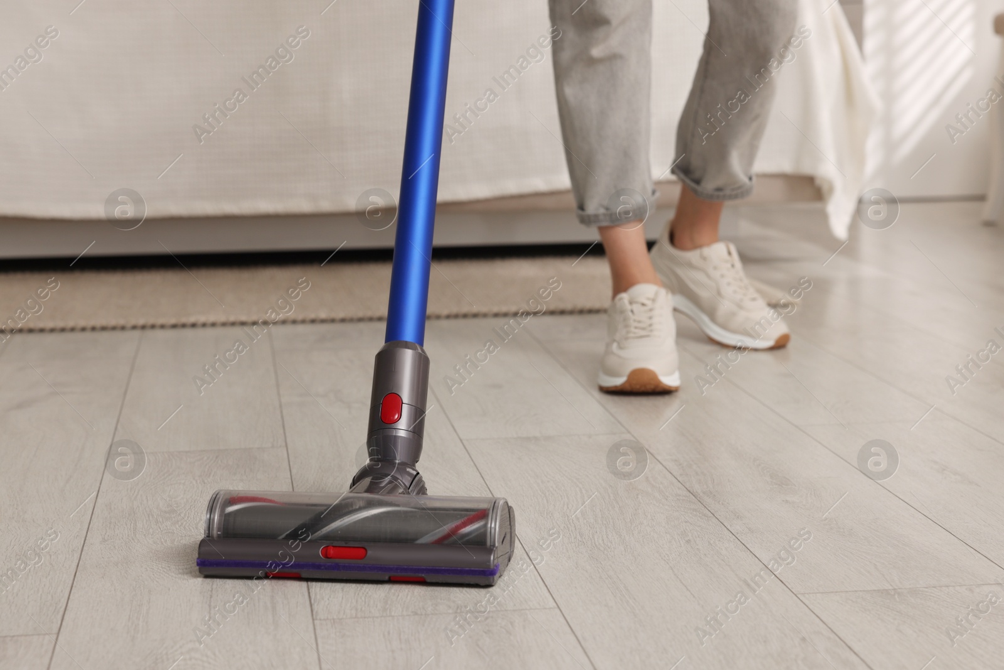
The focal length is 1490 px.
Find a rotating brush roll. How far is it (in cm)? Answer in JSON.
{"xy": [356, 535], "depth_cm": 116.2}
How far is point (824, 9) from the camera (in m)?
2.350
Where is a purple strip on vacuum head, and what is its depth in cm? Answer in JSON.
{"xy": [352, 567], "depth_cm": 116.7}
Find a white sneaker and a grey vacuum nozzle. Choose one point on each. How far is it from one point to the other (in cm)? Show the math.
White sneaker: pixel (719, 296), depth ≈ 189.0 cm
Grey vacuum nozzle: pixel (396, 422), depth ≈ 123.5 cm
Gap across the image ≈ 38.4 cm
Depth gap = 189.0 - 123.5 = 65.5 cm
Distance = √(gap across the image² + depth gap²) = √(38.4² + 65.5²) = 75.9 cm
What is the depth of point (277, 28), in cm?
227.2
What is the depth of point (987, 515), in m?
1.305
